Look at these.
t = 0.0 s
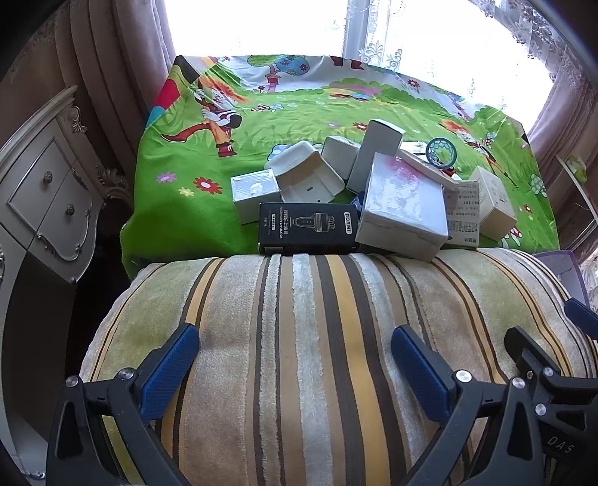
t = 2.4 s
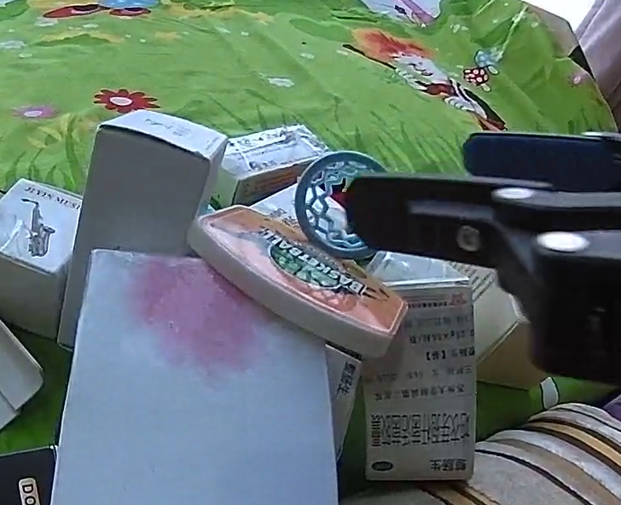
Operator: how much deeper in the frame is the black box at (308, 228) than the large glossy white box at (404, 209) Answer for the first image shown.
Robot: about 0.032m
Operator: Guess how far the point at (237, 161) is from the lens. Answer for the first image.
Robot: about 0.280m
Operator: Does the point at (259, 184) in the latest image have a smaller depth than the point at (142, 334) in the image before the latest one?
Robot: no
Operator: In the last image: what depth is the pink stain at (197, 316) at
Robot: about 0.133m
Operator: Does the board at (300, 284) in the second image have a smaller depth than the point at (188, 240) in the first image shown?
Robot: yes
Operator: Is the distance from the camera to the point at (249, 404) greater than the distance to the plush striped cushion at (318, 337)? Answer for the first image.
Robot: no
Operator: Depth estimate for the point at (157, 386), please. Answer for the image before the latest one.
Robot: about 0.066m
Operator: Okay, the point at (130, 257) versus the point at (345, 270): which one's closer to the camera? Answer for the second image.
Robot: the point at (130, 257)
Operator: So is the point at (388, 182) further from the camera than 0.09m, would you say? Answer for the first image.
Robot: yes
